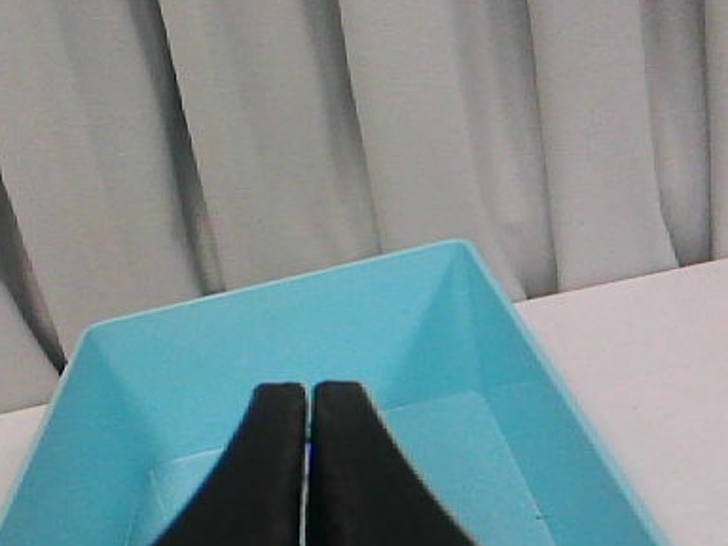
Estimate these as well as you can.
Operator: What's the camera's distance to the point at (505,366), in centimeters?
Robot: 48.8
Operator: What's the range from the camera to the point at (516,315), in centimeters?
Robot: 44.5
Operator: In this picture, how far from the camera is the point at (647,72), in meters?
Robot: 0.634
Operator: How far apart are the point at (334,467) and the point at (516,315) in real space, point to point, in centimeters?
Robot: 36.1
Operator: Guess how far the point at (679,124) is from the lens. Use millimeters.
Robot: 661
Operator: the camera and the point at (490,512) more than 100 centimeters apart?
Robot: no
